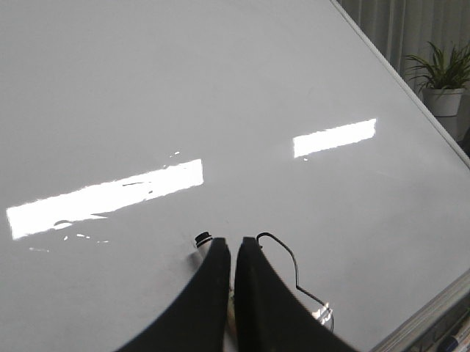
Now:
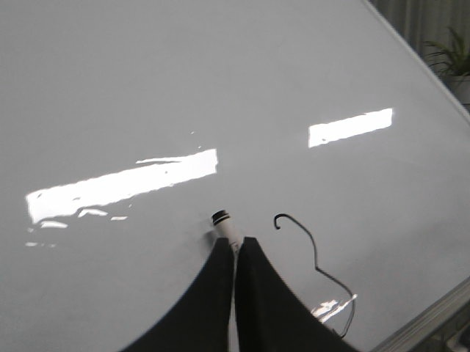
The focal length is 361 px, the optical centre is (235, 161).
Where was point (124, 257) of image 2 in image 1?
[106, 277]
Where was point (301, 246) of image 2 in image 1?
[282, 264]
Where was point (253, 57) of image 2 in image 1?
[239, 74]
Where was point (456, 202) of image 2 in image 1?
[432, 218]
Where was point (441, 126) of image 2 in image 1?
[419, 143]
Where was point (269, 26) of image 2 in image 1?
[255, 43]
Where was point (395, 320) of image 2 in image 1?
[372, 337]
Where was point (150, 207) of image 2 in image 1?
[133, 226]
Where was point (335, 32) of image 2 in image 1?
[319, 50]
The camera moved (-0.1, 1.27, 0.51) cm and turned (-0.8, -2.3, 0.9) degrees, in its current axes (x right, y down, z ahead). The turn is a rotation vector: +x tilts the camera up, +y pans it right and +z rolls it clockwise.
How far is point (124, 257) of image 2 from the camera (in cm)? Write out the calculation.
Same point in image 1: (106, 277)
Lens distortion: small
Corrected for the turn = (106, 277) rotated by (0.8, 2.3, -0.9) degrees = (124, 272)
Disparity in y = 272 - 257 = 15 px
Pixels from centre = 272 - 161 = 111 px
Depth = (focal length × move down - pixels from centre × move ahead) / disparity = (361 × 1.27 - 111 × 0.51) / 15 = (458.47 - 56.61) / 15 = 401.86 / 15 = 26.8 cm
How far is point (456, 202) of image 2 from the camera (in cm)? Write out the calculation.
Same point in image 1: (432, 218)
Lens distortion: small
Corrected for the turn = (432, 218) rotated by (0.8, 2.3, -0.9) degrees = (452, 211)
Disparity in y = 211 - 202 = 9 px, too small to triangulate
Depth by eye ≈ 45.1 cm
